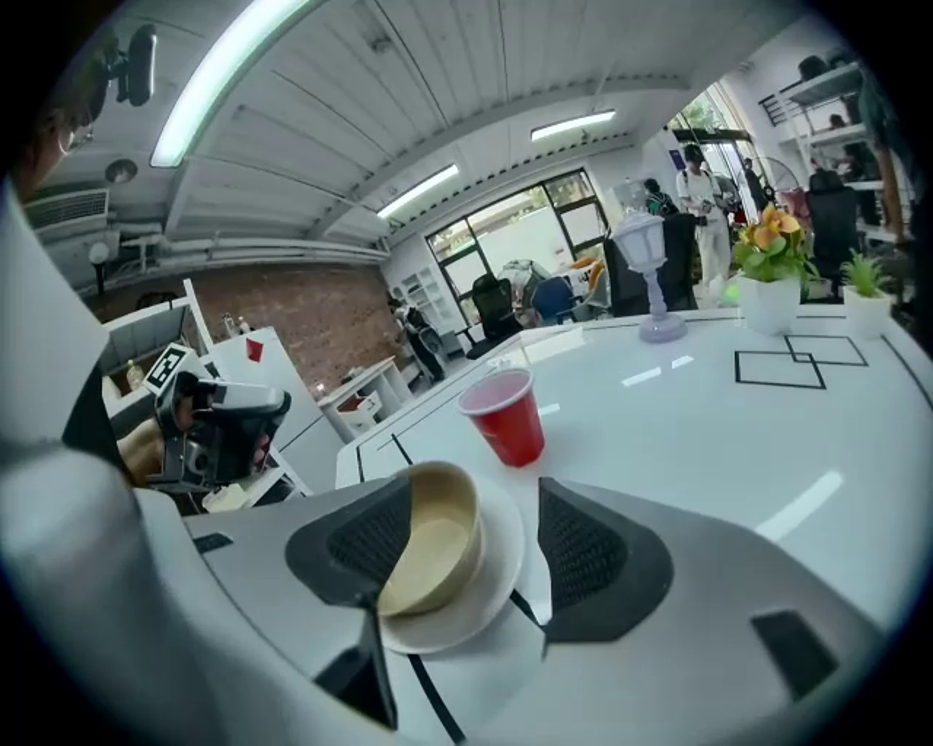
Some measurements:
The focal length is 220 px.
(1) How far back from the lens is the bowl?
A. 73 millimetres
B. 220 millimetres
C. 127 millimetres
D. 42 millimetres
Solution: C
(2) Estimate the cup located at (500, 405)'s real width, not how big it looks in the image.
A. 53 millimetres
B. 32 millimetres
Solution: A
(3) How far from the camera would you say the cup located at (500, 405) is?
A. 157 millimetres
B. 83 millimetres
C. 44 millimetres
Solution: A
(4) How much length does the cup located at (500, 405) have?
A. 88 millimetres
B. 127 millimetres
C. 62 millimetres
Solution: A
